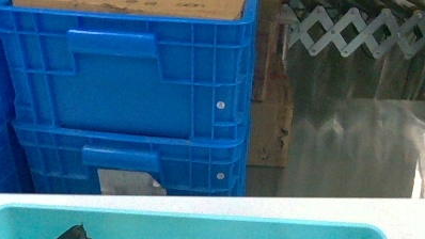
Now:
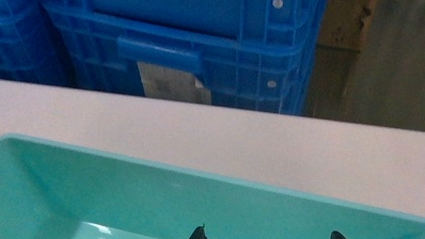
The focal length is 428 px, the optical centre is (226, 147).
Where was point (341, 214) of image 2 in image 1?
[303, 233]
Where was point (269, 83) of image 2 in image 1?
[218, 175]
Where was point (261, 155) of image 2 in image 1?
hidden
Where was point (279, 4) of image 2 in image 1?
[222, 106]
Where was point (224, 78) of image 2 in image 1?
[179, 175]
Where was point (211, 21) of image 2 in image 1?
[167, 126]
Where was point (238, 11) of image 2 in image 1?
[189, 114]
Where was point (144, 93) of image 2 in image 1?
hidden
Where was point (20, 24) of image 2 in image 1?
out of view
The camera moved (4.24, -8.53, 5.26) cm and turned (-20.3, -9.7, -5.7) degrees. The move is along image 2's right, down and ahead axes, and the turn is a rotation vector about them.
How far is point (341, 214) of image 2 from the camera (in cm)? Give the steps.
Match in image 1: (303, 233)
Lens distortion: small
Without the rotation = (303, 233) rotated by (20.3, 9.7, 5.7) degrees = (379, 91)
Disparity in y = 91 - 214 = -123 px
Pixels from centre = 91 - 147 = -56 px
Depth = (focal length * move down - pixels from centre * move ahead) / disparity = (428 * (-8.53) - (-56) * 5.26) / (-123) = (-3650.84 - (-294.56)) / (-123) = -3356.28 / (-123) = 27.3 cm
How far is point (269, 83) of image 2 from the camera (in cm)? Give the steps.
Match in image 1: (218, 175)
Lens distortion: small
Without the rotation = (218, 175) rotated by (20.3, 9.7, 5.7) degrees = (298, 22)
Disparity in y = 22 - 83 = -61 px
Pixels from centre = 22 - 147 = -125 px
Depth = (focal length * move down - pixels from centre * move ahead) / disparity = (428 * (-8.53) - (-125) * 5.26) / (-61) = (-3650.84 - (-657.5)) / (-61) = -2993.34 / (-61) = 49.1 cm
